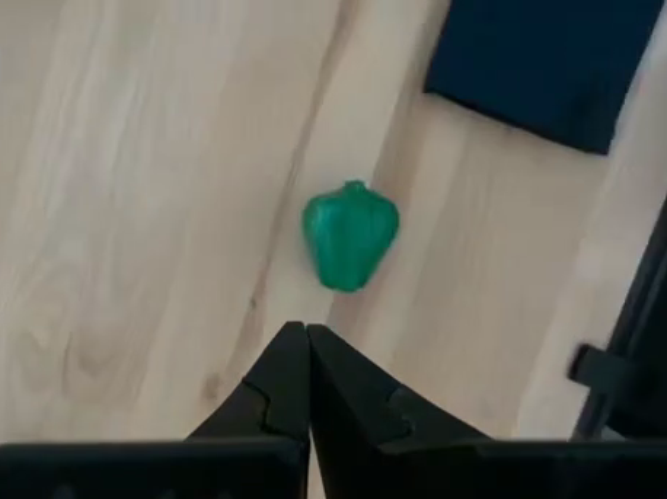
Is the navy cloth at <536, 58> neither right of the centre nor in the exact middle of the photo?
No
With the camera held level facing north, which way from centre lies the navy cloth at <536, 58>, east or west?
East
